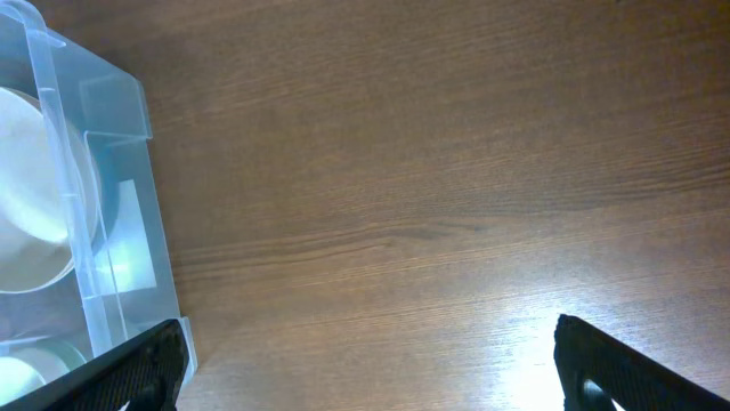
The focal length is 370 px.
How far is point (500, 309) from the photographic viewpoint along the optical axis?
1.266ft

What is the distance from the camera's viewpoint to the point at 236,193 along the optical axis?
40.7cm

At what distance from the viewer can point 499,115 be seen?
14.81 inches

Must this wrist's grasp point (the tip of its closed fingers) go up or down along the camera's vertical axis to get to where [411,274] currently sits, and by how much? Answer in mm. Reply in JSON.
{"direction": "down", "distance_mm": 40}

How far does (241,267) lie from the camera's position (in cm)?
41.1

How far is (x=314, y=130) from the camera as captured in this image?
1.297 ft

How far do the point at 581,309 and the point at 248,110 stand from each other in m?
0.409

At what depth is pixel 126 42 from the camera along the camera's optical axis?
1.349 ft

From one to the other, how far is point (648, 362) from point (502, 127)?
33.8 cm

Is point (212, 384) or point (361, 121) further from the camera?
point (212, 384)

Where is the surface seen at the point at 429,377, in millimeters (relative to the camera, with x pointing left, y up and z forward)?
(-73, -186, 397)

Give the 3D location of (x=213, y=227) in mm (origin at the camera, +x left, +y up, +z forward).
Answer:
(164, -26, 411)

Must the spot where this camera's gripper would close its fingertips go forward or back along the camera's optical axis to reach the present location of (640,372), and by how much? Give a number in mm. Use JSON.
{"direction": "back", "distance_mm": 28}

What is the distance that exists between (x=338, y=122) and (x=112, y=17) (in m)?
0.284

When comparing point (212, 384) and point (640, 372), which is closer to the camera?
point (640, 372)

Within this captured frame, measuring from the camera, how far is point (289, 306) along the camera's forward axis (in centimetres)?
40.7

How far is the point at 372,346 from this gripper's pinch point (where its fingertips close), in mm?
329

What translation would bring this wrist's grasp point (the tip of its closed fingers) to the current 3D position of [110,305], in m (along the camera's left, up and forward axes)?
(0.207, -0.048, 0.207)

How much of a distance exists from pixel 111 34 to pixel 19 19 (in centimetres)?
12.5

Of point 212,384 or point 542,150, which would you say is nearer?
point 542,150

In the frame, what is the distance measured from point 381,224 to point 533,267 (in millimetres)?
163

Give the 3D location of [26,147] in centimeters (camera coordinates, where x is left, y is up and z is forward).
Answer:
(35.7, 6.0, 39.0)

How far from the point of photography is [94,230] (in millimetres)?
301

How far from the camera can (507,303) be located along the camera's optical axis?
1.262ft

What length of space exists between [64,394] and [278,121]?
0.361 metres
